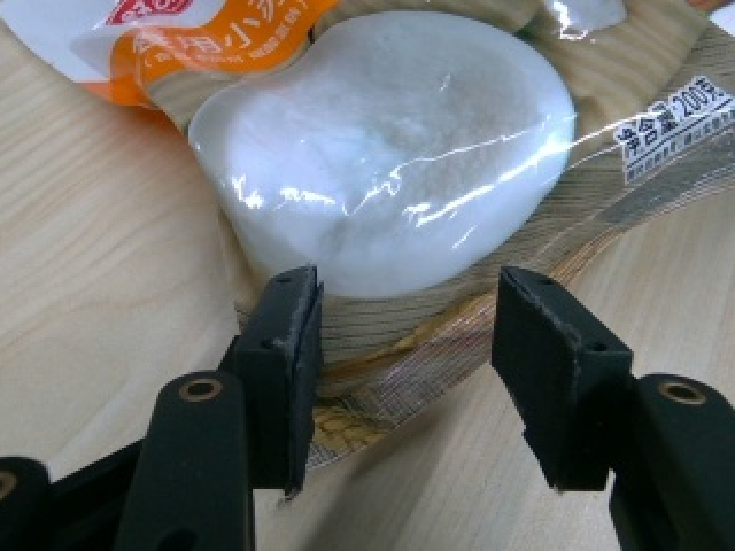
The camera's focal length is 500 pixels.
Question: Distance, the bun bag seen at 476,299 to the spot at 405,526, in cm?
Answer: 5.2

Question: Which of these is closer to the viewer: the spot at 173,253 or the bun bag seen at 476,299?
Answer: bun bag seen at 476,299

Question: What is the distance between the camera and the spot at 625,494, in cm?
Answer: 6.8

Question: Which of the spot at 559,379 or the spot at 405,526 is the shorter distance from the camera?
Answer: spot at 559,379

Question: Tell me how far into the scene the spot at 499,357 sits, measured from the camera. (in cm)
Answer: 9.6

